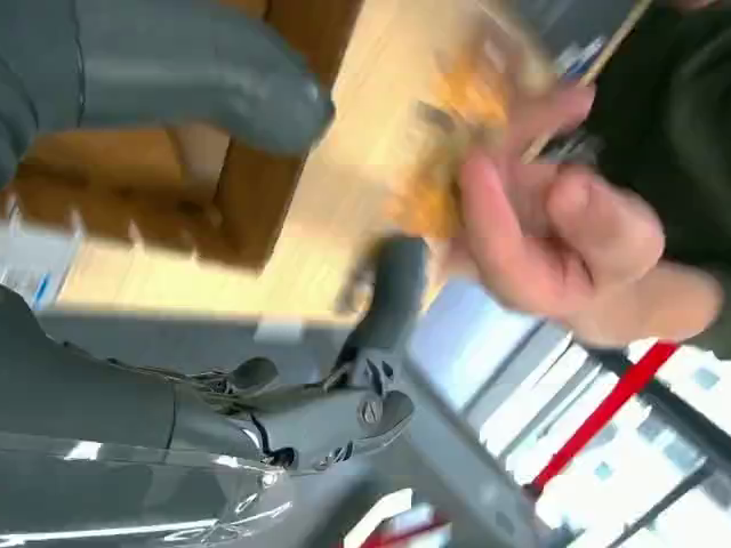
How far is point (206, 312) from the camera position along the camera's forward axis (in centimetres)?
43.0

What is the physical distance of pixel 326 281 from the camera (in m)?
0.507

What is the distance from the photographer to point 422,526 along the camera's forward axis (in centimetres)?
107.4

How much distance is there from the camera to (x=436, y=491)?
1123 mm

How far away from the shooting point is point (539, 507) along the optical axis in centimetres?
124.1

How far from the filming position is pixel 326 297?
0.523m

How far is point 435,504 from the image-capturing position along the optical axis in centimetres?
112.1

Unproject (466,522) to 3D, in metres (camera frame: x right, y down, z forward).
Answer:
(0.215, 0.535, 1.071)

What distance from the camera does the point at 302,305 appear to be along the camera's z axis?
0.507 metres

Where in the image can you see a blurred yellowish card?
(467, 127)
